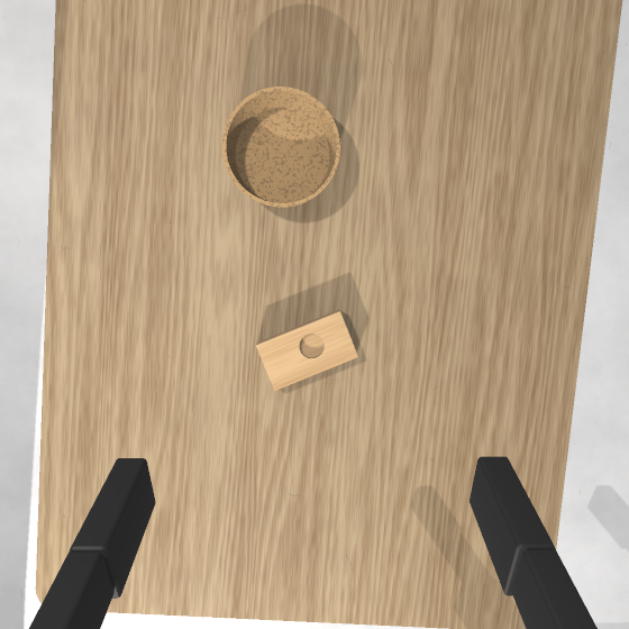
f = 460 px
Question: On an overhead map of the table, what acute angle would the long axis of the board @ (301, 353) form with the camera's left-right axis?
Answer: roughly 22 degrees

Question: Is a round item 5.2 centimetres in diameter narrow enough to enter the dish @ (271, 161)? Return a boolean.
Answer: true

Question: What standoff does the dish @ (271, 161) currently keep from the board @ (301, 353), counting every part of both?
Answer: roughly 8.5 centimetres

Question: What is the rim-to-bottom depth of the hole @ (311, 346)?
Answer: roughly 0.4 centimetres

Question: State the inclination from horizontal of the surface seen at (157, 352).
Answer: roughly 0 degrees

